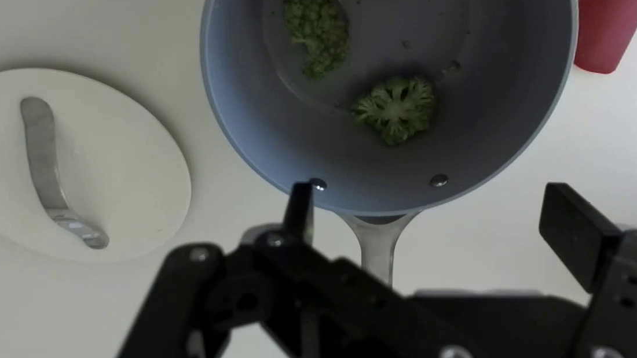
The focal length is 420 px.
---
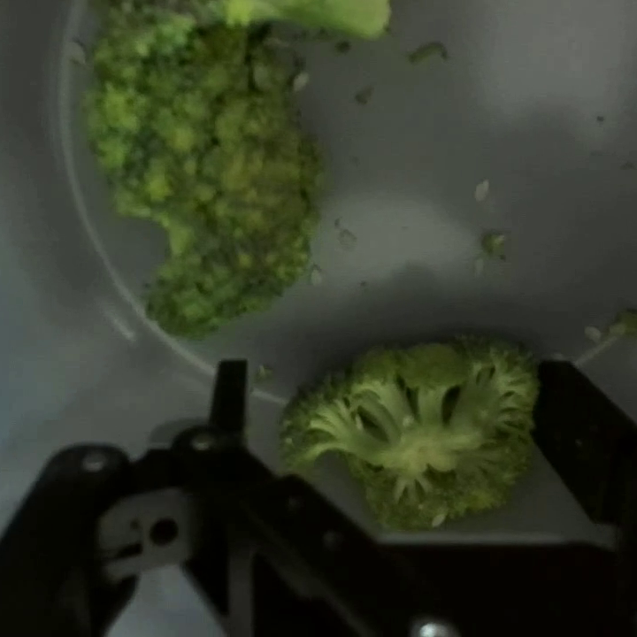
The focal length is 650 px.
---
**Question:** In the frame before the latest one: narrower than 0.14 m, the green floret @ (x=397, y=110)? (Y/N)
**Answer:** Y

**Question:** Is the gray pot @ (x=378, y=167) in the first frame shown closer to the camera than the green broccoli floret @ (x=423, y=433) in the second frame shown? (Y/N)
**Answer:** N

